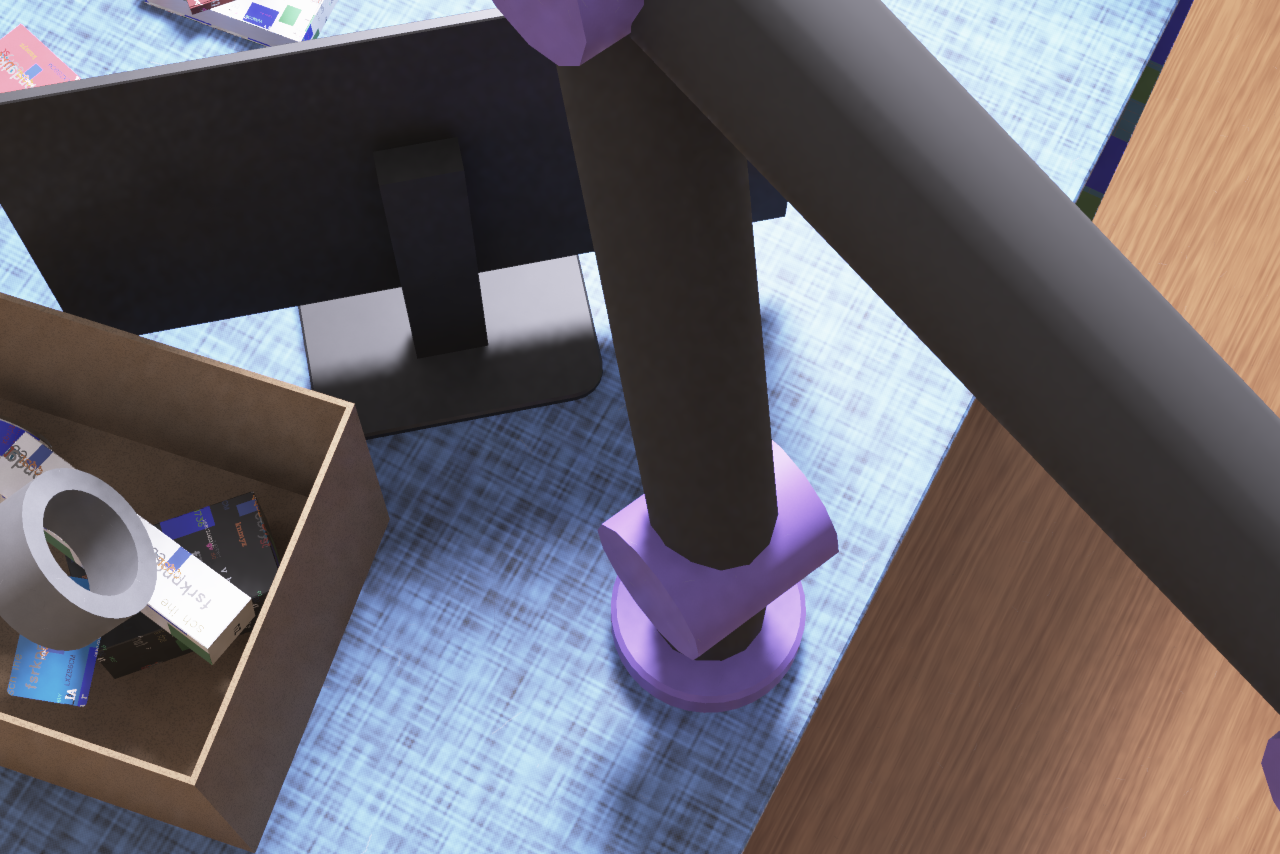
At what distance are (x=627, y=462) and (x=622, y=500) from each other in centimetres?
3.1

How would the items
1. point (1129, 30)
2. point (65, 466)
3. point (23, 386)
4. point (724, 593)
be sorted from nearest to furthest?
point (724, 593), point (65, 466), point (23, 386), point (1129, 30)

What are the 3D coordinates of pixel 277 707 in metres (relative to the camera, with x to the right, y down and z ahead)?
(-0.240, 0.186, 1.349)

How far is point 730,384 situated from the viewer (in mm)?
1086

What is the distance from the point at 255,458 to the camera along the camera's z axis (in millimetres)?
1465

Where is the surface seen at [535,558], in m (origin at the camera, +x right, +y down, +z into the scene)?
(-0.077, 0.097, 1.497)

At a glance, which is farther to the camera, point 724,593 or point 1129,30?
point 1129,30

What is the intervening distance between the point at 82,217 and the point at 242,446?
0.219 metres

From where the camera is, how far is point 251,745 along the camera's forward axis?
1312 mm

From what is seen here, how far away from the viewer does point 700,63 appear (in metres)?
0.795

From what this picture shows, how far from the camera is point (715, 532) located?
121.8cm

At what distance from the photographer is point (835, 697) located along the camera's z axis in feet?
7.526

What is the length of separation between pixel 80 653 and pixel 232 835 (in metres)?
0.164

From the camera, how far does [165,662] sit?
146.1cm

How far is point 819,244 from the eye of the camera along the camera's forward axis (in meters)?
1.597

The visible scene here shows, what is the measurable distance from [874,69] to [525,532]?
0.773 m

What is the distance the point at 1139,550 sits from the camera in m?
0.812

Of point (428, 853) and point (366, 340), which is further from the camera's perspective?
point (366, 340)

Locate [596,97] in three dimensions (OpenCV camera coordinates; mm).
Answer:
(-19, -143, 882)

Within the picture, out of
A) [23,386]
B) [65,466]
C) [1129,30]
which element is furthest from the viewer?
[1129,30]

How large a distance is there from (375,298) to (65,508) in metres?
0.328

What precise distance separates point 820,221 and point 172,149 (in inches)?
22.86

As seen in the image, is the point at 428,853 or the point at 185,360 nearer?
the point at 185,360
